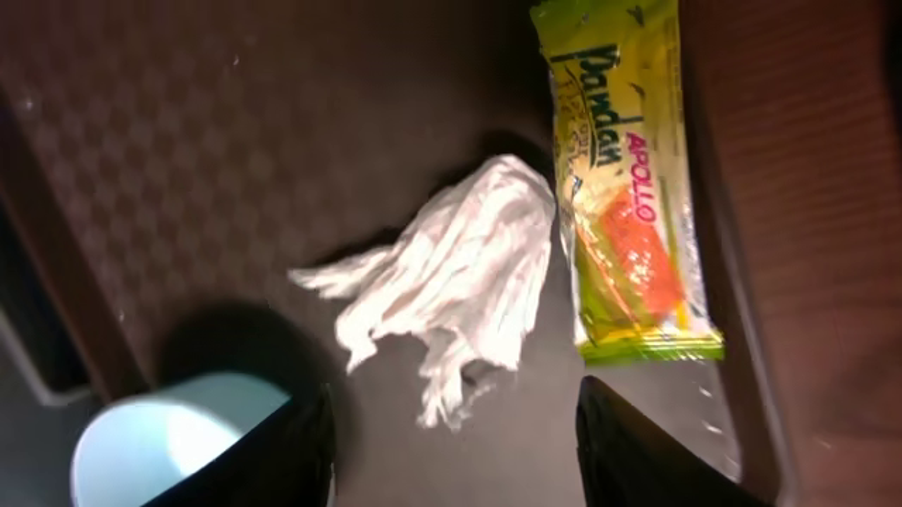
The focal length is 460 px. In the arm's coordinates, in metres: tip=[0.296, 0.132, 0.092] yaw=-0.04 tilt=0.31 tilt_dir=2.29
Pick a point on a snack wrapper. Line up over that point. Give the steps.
Snack wrapper: pixel (609, 40)
Where the gripper would land: (493, 301)
Offset right in the picture ≈ 0.036 m
Offset up in the picture ≈ 0.092 m
Picture right, in the arm's axes = (cos(yaw), sin(yaw)) = (cos(-0.04), sin(-0.04)) = (0.999, -0.040)
Picture up, in the arm's axes = (-sin(yaw), cos(yaw)) = (0.040, 0.999)
Move = offset right · picture right + offset up · picture up = 0.036 · (0.999, -0.040) + 0.092 · (0.040, 0.999) = (0.040, 0.090) m
New position = tip + move = (0.296, 0.132) + (0.040, 0.090) = (0.336, 0.222) m
Length of the move = √(0.040² + 0.090²) = 0.098 m
Already lined up (within 0.02 m)? 0.098 ≥ 0.02, so no
